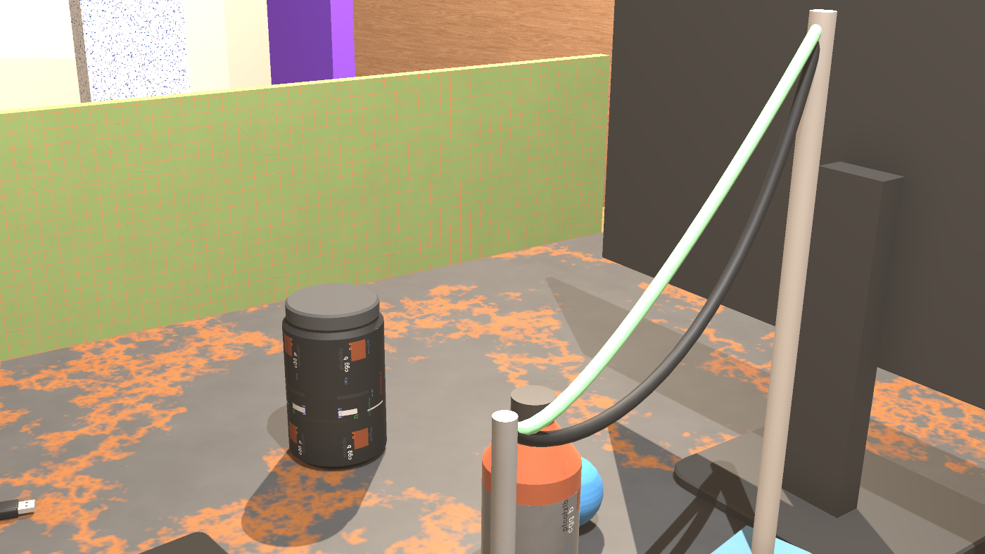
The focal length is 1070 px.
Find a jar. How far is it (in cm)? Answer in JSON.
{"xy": [335, 375], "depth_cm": 88.0}
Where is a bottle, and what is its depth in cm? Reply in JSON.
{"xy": [539, 486], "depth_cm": 68.8}
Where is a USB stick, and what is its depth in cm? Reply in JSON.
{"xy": [15, 508], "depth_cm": 83.7}
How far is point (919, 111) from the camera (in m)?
0.740
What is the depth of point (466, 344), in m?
1.174
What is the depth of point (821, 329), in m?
0.812
